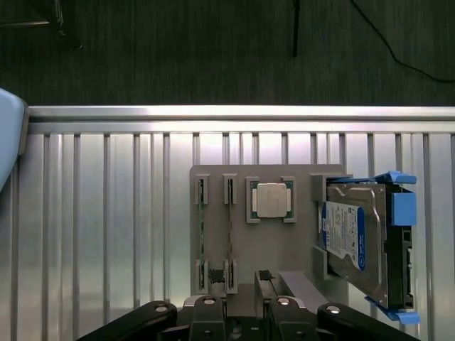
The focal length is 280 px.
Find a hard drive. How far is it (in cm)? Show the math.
Pixel: (368, 249)
Edges: (364, 183), (367, 295)
Span in the image = √((367 − 364)² + (295 − 183)²) = 112 px
Real span ≈ 10.0 cm
Distance = focal length × real span / span in the image = 280 × 10.0 / 112 = 25.0 cm
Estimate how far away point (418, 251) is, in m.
0.382
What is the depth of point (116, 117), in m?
0.376
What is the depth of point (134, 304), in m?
0.365
